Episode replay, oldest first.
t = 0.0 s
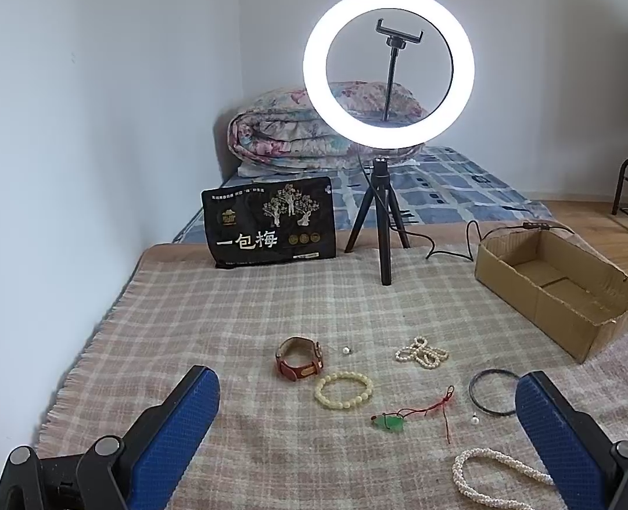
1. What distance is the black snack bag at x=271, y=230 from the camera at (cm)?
63.6
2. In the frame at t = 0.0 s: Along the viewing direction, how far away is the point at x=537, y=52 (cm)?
141.2
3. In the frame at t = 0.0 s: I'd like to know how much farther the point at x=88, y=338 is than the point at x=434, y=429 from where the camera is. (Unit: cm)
17.7
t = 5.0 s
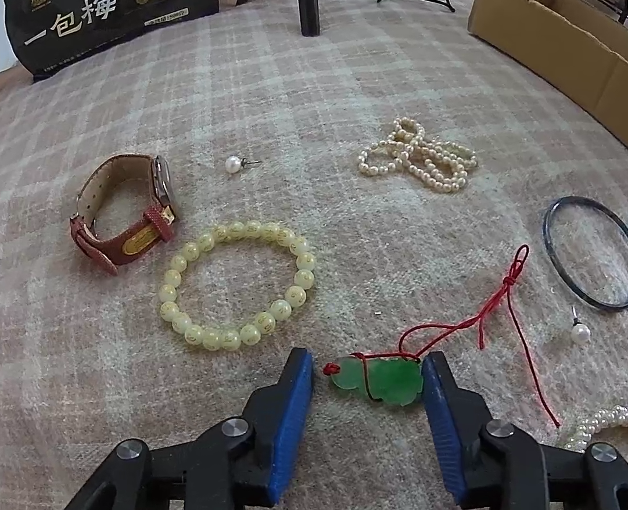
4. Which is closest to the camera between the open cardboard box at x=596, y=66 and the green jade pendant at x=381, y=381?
green jade pendant
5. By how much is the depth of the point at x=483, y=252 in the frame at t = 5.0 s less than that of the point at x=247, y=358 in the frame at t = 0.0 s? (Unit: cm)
29.1
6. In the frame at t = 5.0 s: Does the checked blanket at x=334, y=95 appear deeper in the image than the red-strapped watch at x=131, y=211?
Yes.
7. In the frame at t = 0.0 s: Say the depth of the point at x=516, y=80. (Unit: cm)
150.6
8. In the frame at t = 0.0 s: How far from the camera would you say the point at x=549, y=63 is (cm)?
142.8
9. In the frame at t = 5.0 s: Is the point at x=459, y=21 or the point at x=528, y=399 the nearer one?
point at x=528, y=399
